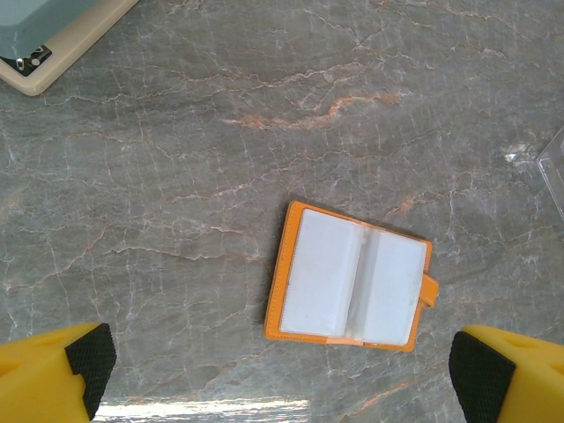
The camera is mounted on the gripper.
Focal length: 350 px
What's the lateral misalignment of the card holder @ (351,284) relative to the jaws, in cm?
6 cm right

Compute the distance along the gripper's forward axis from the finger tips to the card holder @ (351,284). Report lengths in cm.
17 cm

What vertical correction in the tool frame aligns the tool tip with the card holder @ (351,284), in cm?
11 cm down

